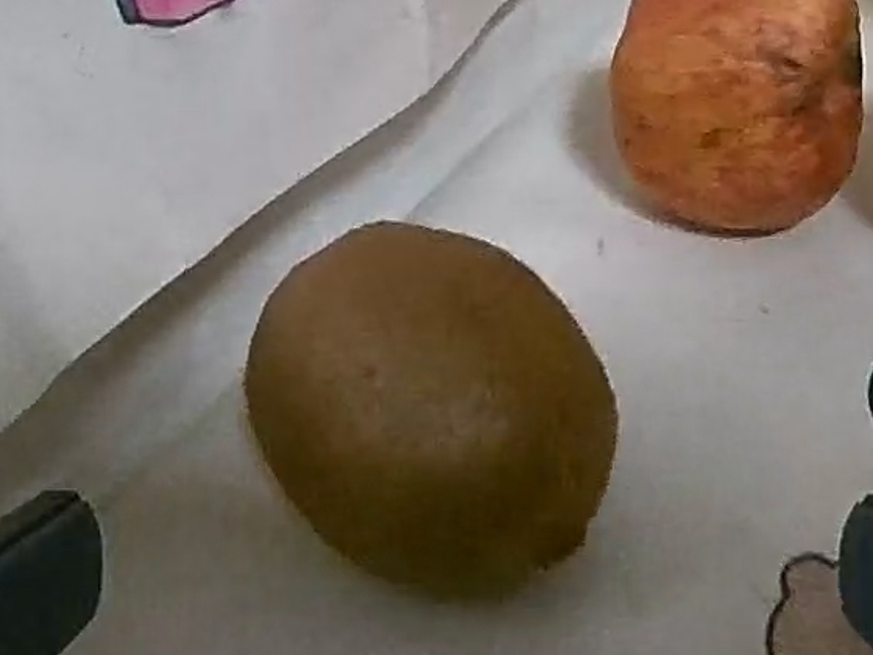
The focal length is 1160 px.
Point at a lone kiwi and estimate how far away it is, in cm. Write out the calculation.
Position in the image: (431, 409)
Edges: (323, 248), (540, 574)
Size in pixels = sqrt((540 - 323)**2 + (574 - 248)**2) = 392 px
Physical size ~ 6.1 cm
Depth = focal length * physical size / size in pixels = 1160 * 6.1 / 392 = 18.1 cm
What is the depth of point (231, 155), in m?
0.203
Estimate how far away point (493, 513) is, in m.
0.164
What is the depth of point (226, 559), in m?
0.187
